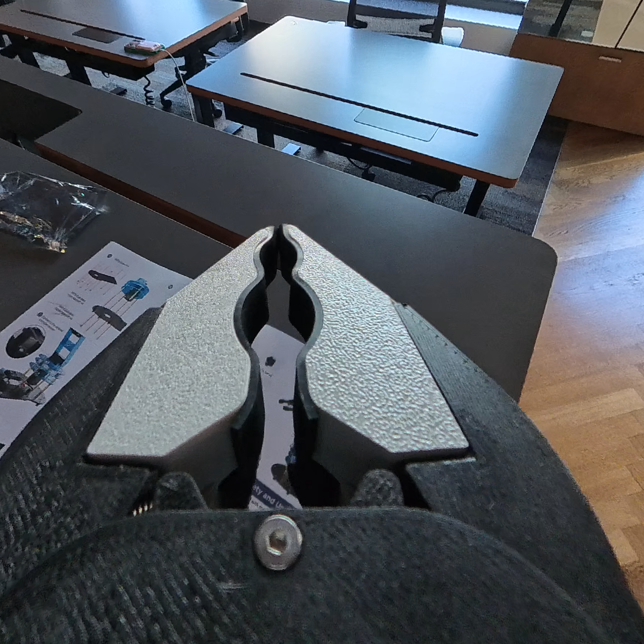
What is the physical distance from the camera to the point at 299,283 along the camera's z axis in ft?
0.338

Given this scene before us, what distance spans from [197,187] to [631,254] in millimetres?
2017

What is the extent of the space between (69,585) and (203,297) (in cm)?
6.0

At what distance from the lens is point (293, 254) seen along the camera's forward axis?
0.116 meters

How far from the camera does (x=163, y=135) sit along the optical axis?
0.532 metres

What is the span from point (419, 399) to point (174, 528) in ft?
0.149

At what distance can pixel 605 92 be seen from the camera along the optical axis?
218.5 cm

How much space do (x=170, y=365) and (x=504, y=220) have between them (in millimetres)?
2106

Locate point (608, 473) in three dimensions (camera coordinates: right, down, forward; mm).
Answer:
(834, 422, 1352)

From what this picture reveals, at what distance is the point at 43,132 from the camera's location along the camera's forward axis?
0.531m

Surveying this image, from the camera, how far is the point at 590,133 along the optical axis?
233.0 centimetres

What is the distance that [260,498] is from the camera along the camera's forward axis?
298 millimetres

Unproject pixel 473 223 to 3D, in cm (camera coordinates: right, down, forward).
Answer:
(16.7, -11.6, 45.5)

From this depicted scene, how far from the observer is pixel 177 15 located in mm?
1691

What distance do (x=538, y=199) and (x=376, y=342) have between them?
2.286m

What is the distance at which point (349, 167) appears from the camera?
206.5cm

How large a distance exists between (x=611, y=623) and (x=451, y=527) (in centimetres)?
1.9

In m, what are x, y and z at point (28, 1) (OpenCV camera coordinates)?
(-1.609, -1.755, 1.794)
